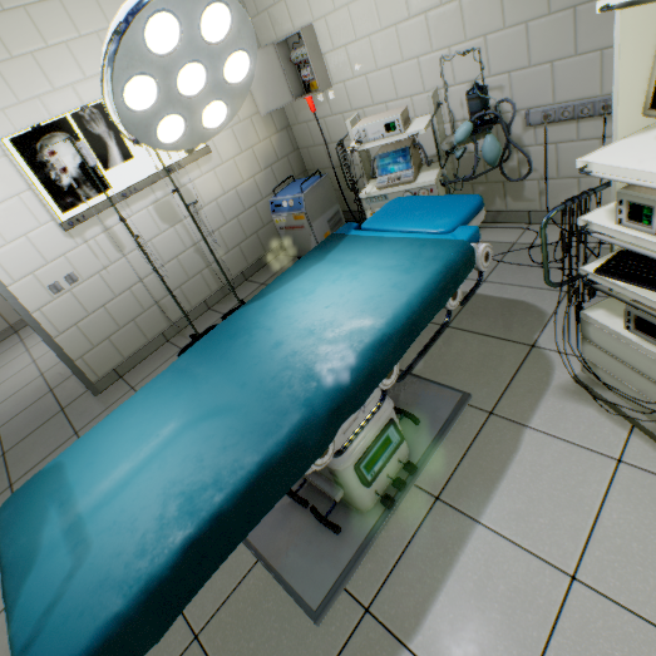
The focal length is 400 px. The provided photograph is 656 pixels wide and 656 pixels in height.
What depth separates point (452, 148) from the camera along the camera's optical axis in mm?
2692

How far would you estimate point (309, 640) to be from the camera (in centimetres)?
154

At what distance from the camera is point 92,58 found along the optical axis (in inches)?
109

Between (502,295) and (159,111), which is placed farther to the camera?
(502,295)

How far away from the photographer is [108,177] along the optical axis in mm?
2941

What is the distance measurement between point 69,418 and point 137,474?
259 cm

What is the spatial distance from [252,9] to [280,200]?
1770 millimetres

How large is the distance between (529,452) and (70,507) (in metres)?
1.73

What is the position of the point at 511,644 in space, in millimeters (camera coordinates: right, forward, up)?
(565, 1363, -979)

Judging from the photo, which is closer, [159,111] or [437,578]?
[159,111]

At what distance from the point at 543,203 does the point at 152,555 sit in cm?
322

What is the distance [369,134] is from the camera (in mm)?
2673

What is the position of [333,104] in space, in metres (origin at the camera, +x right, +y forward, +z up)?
(0.04, 3.60, 2.08)

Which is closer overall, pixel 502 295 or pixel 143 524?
pixel 143 524

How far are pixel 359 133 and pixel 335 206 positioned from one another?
114 centimetres

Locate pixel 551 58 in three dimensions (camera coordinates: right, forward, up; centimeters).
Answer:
(134, 240, 163)

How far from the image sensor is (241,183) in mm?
3860

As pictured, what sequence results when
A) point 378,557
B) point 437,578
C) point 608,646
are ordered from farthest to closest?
1. point 378,557
2. point 437,578
3. point 608,646

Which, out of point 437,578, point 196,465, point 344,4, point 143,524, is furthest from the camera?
point 344,4

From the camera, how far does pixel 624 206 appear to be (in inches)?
50.8

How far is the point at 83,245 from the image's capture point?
3015 millimetres

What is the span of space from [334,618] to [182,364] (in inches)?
43.3

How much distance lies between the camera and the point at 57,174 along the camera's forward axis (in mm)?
2707
